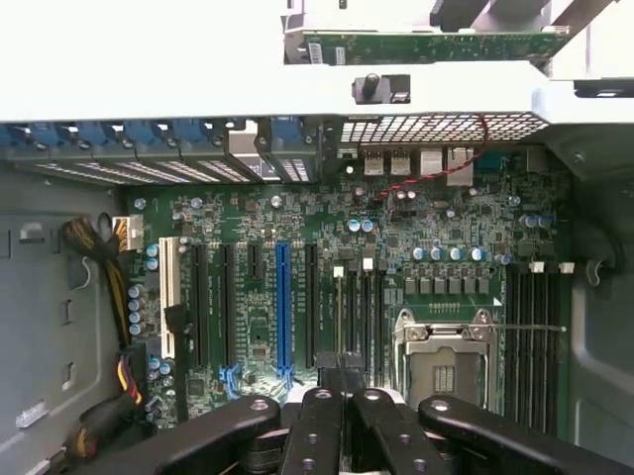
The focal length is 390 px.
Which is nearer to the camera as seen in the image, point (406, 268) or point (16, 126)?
point (16, 126)

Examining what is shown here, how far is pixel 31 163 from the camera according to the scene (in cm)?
18.4

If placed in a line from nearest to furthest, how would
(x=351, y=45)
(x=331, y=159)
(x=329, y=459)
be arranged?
(x=329, y=459)
(x=351, y=45)
(x=331, y=159)

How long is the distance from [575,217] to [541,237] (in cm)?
2.7

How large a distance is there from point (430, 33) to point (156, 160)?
0.529 feet

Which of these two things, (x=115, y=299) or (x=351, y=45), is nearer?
(x=351, y=45)

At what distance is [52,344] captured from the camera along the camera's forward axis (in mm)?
218

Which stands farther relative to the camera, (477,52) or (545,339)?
(545,339)

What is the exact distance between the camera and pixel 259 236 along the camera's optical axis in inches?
11.17

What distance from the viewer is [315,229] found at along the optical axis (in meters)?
0.283

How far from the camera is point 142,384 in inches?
10.87

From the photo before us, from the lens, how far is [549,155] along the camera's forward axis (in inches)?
10.08

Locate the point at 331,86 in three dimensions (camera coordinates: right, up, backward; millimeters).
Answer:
(5, 52, -130)

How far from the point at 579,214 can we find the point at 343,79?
0.750 feet

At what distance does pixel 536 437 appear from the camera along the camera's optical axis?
0.086 metres

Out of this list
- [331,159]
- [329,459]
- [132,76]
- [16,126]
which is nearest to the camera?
[329,459]

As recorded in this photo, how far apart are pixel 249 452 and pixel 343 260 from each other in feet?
0.640

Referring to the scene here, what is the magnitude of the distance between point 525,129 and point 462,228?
0.084 m

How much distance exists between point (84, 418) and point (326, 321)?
16.0cm

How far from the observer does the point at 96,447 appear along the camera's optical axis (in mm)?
225

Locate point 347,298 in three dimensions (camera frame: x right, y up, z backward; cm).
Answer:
(2.2, -4.0, -28.0)

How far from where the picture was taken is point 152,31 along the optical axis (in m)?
0.296

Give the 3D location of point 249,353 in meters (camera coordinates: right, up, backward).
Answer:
(-0.049, -0.082, -0.287)
